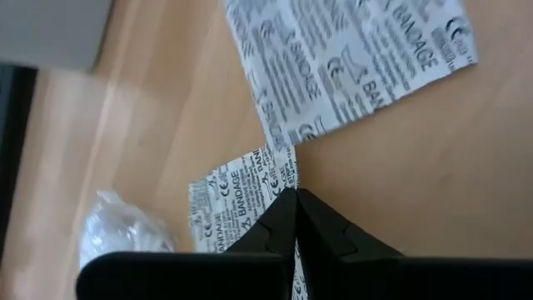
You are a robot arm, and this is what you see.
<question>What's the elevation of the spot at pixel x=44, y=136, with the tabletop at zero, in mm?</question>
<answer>~0 mm.</answer>
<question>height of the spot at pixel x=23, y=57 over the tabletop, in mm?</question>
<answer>~45 mm.</answer>
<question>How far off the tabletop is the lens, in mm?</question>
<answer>~114 mm.</answer>
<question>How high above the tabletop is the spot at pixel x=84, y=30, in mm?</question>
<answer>~16 mm.</answer>
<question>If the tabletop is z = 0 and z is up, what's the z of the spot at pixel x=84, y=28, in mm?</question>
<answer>~17 mm.</answer>
